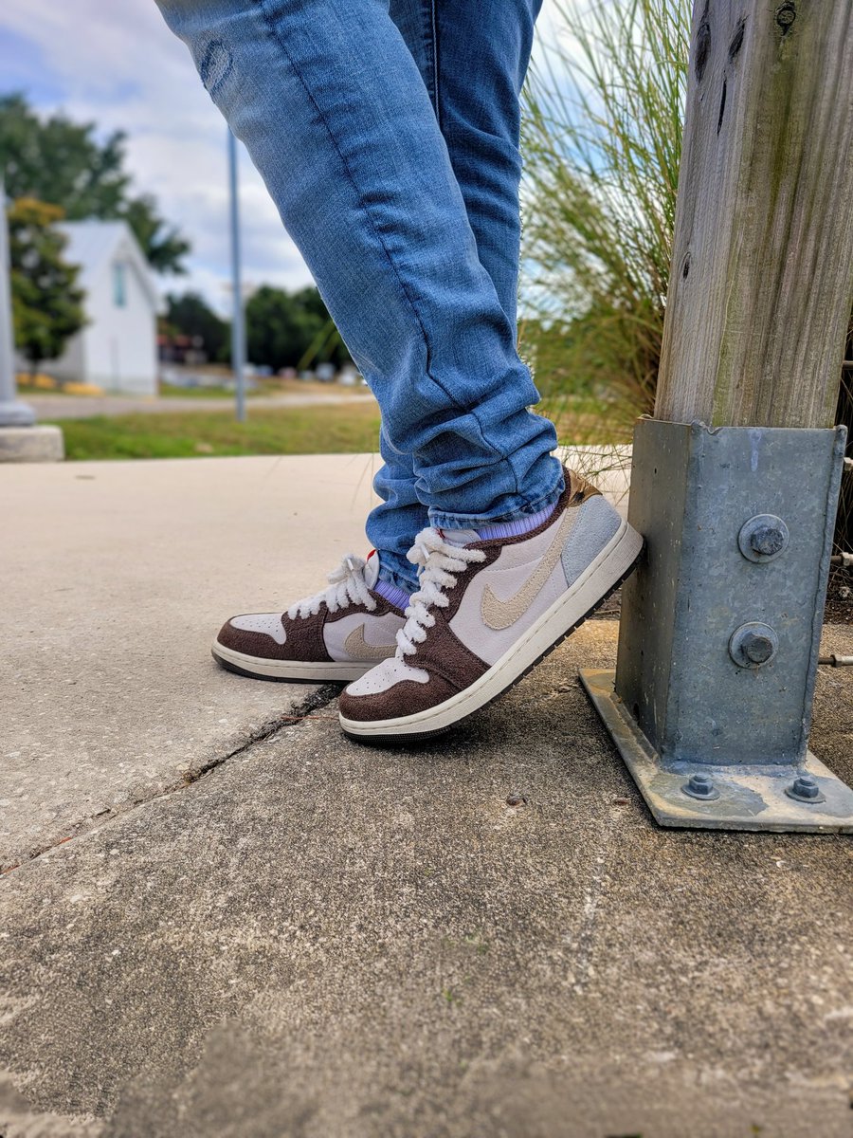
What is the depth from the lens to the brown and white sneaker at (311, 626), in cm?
111.2
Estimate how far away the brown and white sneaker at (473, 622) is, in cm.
90.6
